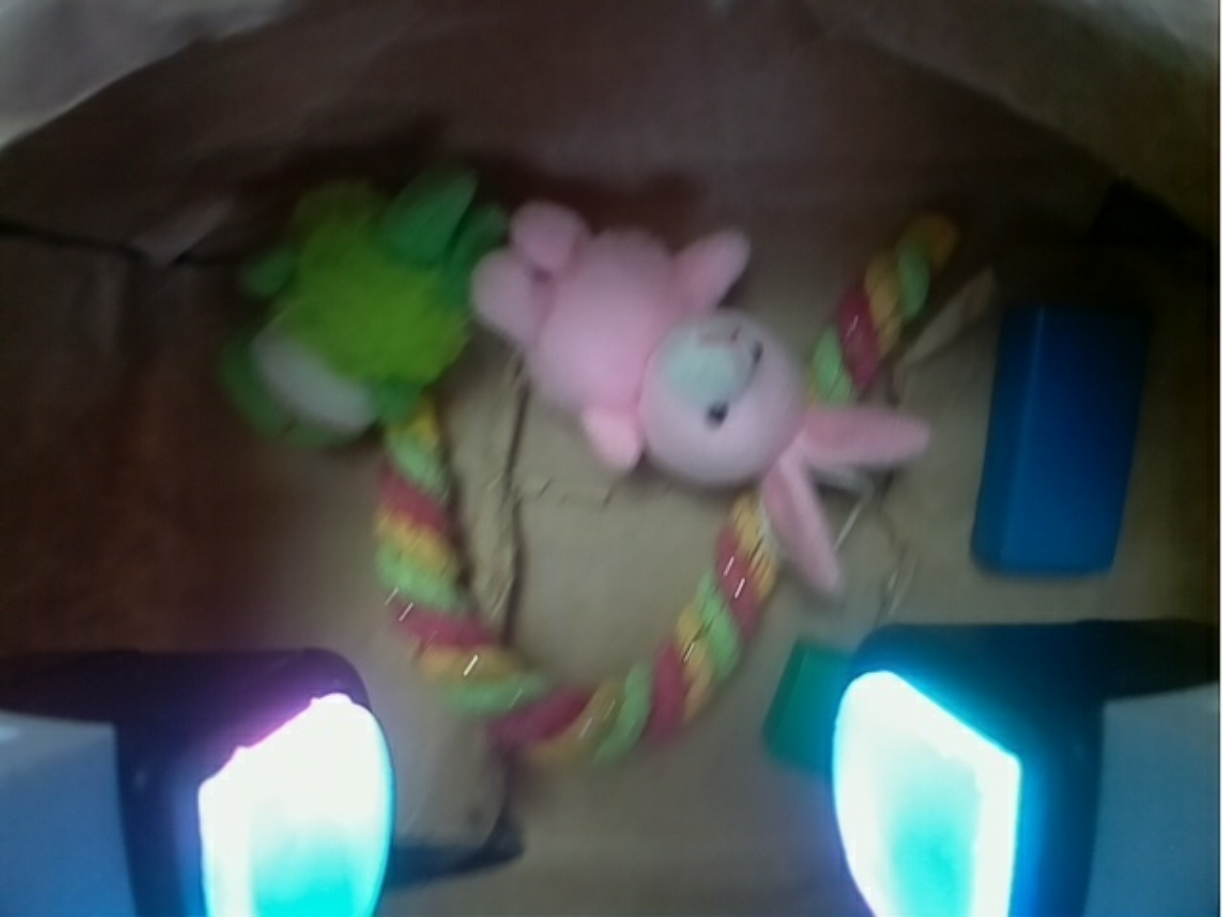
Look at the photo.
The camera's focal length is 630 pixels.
Operator: What's the as-the-crow-flies distance from the green plush toy at (367, 281) to the pink plush bunny at (673, 381)? [millimeters] Leave out the unit.
Robot: 75
Operator: Tell me how wide the bright-blue rectangular block is. [millimeters] Leave out the unit.
Robot: 36
Operator: how long is the bright-blue rectangular block
[millimeters] Leave out the unit.
Robot: 69
Operator: What's the distance from my viewpoint to the bright-blue rectangular block? [millimeters] Leave out the unit.
Robot: 150
